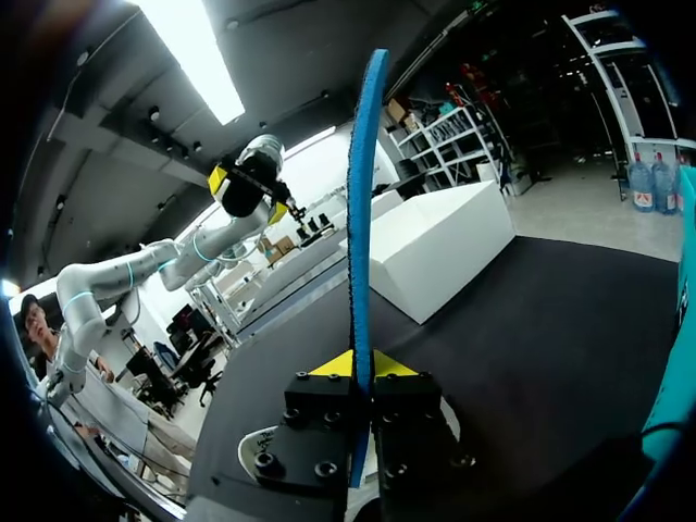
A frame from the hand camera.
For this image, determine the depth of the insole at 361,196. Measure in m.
0.07 meters

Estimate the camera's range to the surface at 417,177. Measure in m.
3.23 meters

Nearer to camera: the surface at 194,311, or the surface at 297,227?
The surface at 194,311

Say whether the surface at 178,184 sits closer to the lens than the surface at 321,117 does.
Yep

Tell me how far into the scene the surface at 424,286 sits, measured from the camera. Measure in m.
0.38 meters

